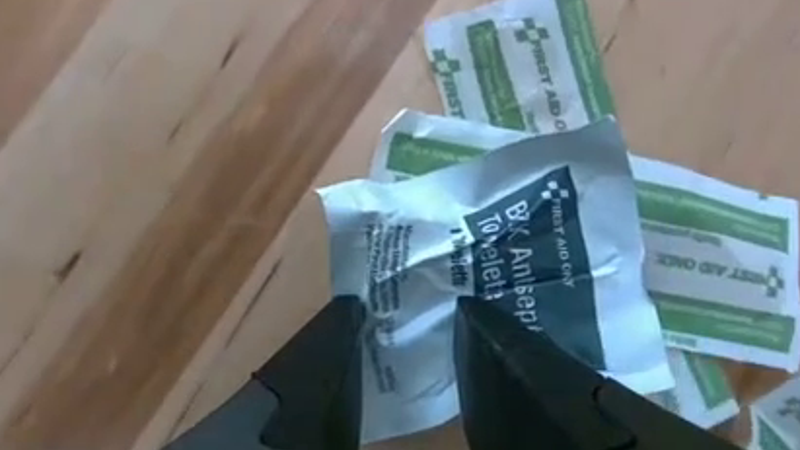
Which way should you move, and how far in each direction, so you point directly at the green-striped strip at [676, 207] in inches? -> 2.0 inches right, then 0.7 inches up.
Tell me the gap between the fingertips and the white-and-green packet at [721, 228]. In inches, please. -> Approx. 2.5 inches.
How far ahead of the fingertips, along the gripper's axis, is the green-striped strip at [676, 207] in inches? -> Approx. 0.6 inches.
